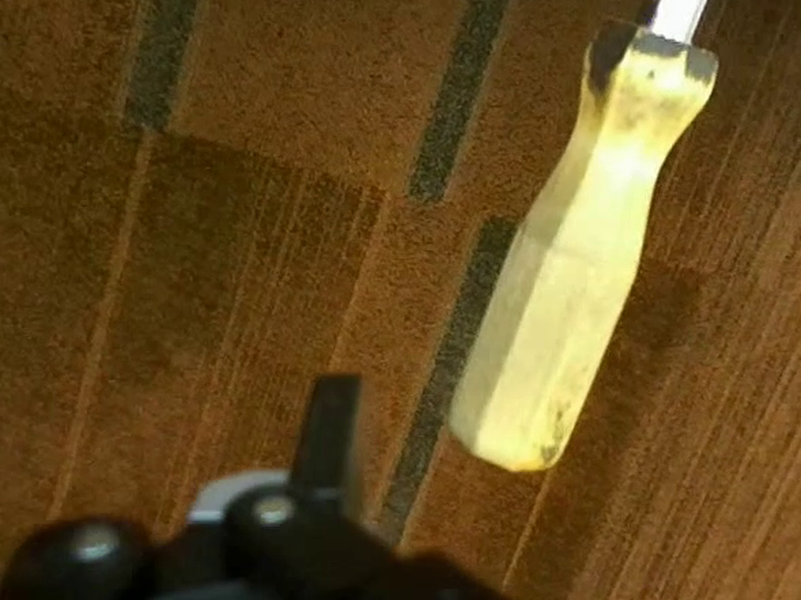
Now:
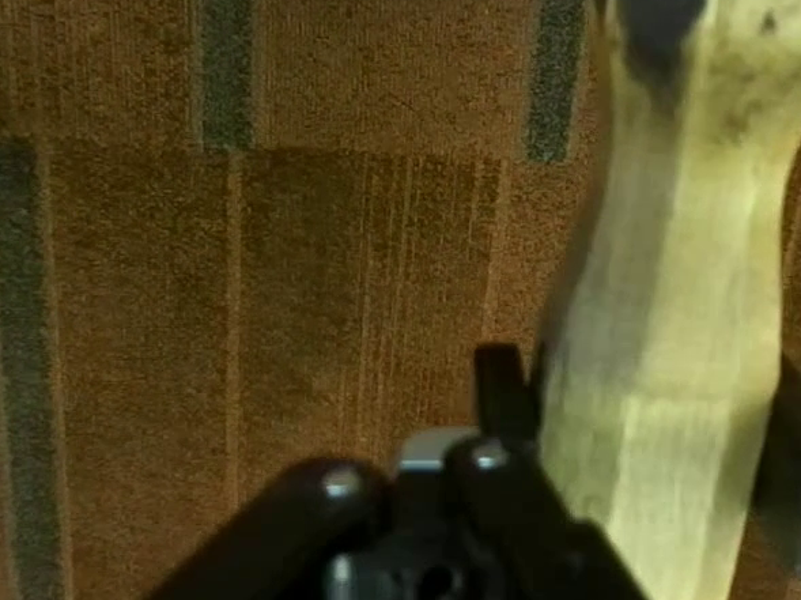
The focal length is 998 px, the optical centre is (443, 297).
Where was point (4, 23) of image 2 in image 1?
out of view
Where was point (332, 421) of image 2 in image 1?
[183, 397]
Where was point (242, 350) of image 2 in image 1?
[115, 315]
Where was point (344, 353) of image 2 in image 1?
[210, 335]
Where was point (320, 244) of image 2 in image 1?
[210, 231]
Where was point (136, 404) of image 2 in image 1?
[0, 347]
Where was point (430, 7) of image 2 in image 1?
[352, 45]
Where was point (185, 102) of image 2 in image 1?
[114, 77]
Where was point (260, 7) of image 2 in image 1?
[203, 9]
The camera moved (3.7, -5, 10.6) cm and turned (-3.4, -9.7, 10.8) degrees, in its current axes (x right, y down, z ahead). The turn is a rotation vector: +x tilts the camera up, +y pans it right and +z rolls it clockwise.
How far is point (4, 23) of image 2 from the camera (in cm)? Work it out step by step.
Match in image 1: out of view, so can't triangulate
Depth: about 84.3 cm
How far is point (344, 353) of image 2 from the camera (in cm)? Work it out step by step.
Match in image 1: (210, 335)
Lens distortion: small
Without the rotation = (210, 335) rotated by (3.4, 9.7, -10.8) degrees = (388, 302)
Shift in y = 302 - 353 = -51 px
Pixels from centre = 302 - 297 = 5 px
Depth = (focal length * move down - pixels from centre * move ahead) / shift = (998 * (-5) - 5 * 10.6) / (-51) = (-4990 - 53) / (-51) = -5043 / (-51) = 98.9 cm
